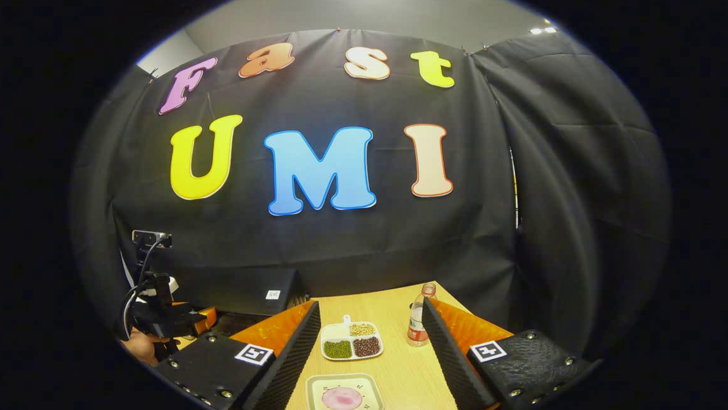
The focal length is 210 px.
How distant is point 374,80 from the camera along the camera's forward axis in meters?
0.677

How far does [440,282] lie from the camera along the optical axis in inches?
29.96

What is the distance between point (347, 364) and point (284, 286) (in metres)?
0.264

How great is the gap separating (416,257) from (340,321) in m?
0.392

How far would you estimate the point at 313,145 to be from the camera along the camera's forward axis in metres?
0.627

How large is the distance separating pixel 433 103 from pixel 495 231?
70.6 centimetres

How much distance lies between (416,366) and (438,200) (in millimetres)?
639

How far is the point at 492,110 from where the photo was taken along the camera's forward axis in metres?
0.809

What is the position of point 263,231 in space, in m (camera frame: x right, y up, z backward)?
(-0.330, -0.093, -0.605)

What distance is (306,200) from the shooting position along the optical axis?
0.628 m

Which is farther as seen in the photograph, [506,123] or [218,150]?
[506,123]

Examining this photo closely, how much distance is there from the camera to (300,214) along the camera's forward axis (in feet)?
2.057

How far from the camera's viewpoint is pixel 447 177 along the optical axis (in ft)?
2.474

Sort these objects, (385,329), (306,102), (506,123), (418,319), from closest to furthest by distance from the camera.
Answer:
(418,319) → (385,329) → (306,102) → (506,123)

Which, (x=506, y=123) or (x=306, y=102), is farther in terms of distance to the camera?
(x=506, y=123)

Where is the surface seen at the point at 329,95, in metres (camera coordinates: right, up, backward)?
(-0.126, 0.457, -0.635)

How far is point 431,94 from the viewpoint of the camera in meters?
0.741
